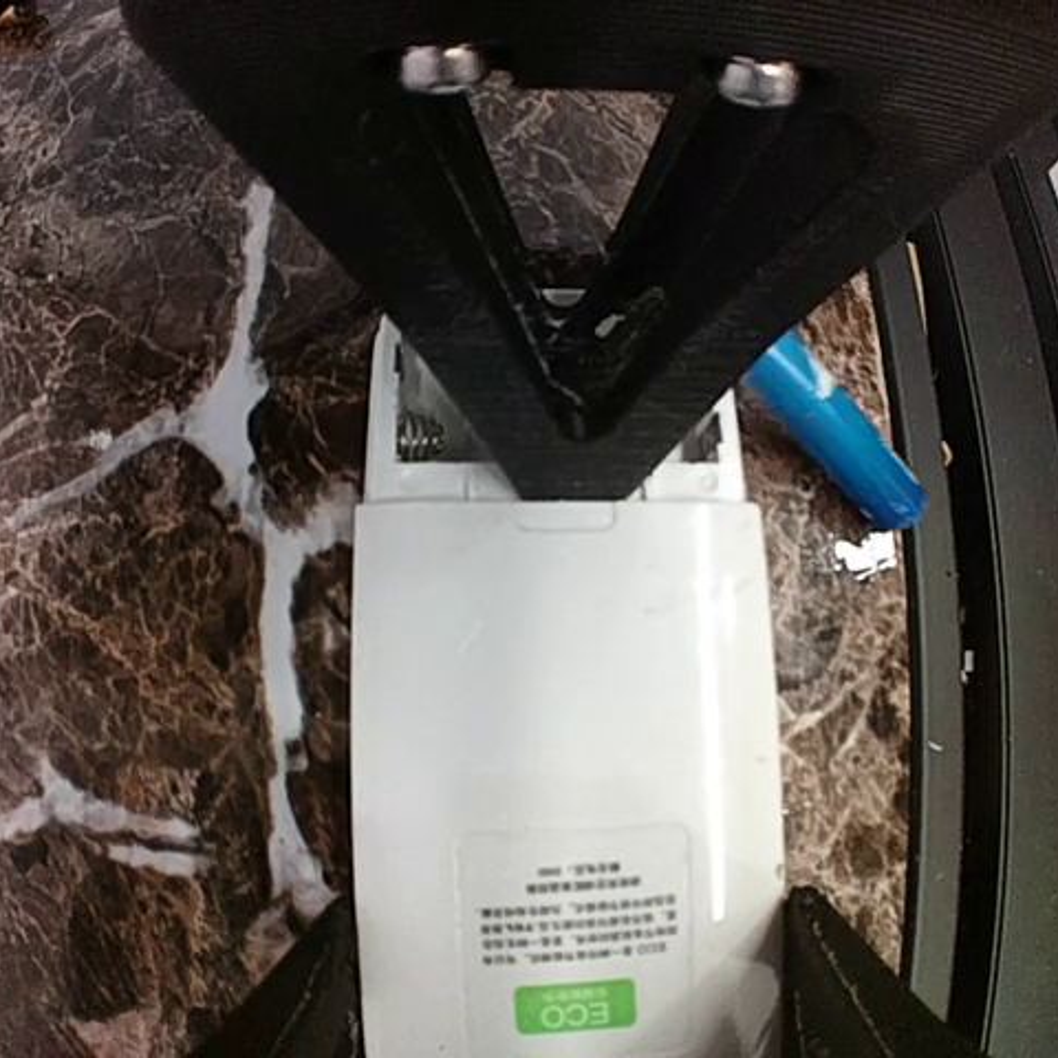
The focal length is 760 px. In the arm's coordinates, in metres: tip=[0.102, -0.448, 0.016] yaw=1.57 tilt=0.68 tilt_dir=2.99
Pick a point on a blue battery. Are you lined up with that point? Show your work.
Blue battery: at (821, 413)
Where the gripper would land if it went straight down: (577, 932)
Gap right in the picture ≈ 0.037 m
Gap up in the picture ≈ 0.073 m
Picture right, in the arm's axes = (cos(yaw), sin(yaw)) = (cos(1.57), sin(1.57)) = (0.001, 1.000)
Picture up, in the arm's axes = (-sin(yaw), cos(yaw)) = (-1.000, 0.001)
Move = gap right × picture right + gap up × picture up = 0.037 × (0.001, 1.000) + 0.073 × (-1.000, 0.001) = (-0.073, 0.037) m
Goal = tip + move = (0.102, -0.448) + (-0.073, 0.037) = (0.029, -0.411) m
Length of the move = √((-0.073)² + 0.037²) = 0.082 m
Lined up (within 0.02 m)? 0.082 ≥ 0.02, so no
